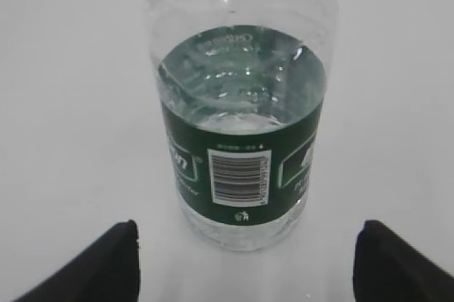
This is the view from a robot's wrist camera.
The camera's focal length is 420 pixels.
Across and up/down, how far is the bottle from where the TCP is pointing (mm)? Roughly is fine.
25 mm to the right, then 31 mm up
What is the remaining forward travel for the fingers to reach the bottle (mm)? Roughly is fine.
~245 mm
